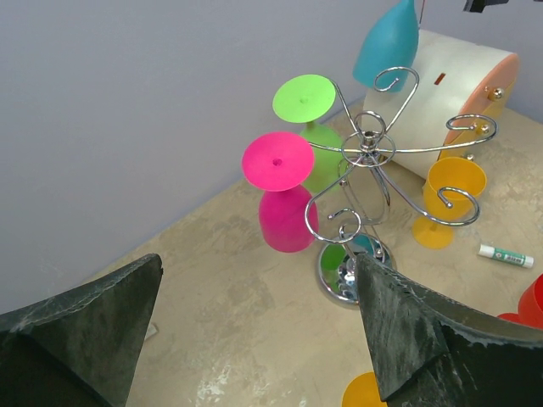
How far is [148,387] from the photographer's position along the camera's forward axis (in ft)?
1.824

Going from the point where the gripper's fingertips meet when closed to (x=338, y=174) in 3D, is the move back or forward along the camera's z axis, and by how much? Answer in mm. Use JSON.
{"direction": "forward", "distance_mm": 342}

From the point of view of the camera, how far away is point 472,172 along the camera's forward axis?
1.698ft

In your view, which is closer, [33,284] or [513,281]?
[513,281]

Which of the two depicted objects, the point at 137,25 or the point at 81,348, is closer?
the point at 81,348

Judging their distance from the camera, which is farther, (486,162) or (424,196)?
(486,162)

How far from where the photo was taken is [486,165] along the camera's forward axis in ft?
2.308

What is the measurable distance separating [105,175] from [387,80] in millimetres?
500

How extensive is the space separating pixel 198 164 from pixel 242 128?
0.124m

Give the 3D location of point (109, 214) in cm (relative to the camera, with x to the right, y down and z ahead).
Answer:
(-32.7, 1.5, 64.4)

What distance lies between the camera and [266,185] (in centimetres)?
33.1

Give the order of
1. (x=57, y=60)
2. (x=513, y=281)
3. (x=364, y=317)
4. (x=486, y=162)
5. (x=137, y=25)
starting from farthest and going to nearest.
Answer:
(x=486, y=162) > (x=513, y=281) > (x=137, y=25) > (x=57, y=60) > (x=364, y=317)

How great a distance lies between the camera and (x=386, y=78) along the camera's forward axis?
1.535 ft

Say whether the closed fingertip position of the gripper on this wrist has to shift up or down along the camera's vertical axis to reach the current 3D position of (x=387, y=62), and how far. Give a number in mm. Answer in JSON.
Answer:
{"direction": "up", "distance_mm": 224}

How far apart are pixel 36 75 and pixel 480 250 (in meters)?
0.755

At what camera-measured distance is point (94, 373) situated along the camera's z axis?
0.092m

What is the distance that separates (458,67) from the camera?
51.8 centimetres

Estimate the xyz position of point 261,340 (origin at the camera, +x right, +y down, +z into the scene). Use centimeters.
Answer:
(-2.4, 23.3, 57.2)

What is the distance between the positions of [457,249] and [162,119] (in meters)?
0.594

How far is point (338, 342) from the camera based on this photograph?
550 millimetres

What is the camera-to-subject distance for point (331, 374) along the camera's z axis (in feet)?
1.724

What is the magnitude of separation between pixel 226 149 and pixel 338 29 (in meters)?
0.361

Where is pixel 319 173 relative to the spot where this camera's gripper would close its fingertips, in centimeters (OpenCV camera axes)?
(7.1, -7.2, 32.8)

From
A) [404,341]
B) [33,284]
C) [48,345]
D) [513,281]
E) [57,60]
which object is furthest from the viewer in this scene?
[33,284]

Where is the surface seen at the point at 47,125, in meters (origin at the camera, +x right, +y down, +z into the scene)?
(-0.343, -0.121, 0.490)

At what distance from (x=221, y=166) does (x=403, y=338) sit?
2.252 ft

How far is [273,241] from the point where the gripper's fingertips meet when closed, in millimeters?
293
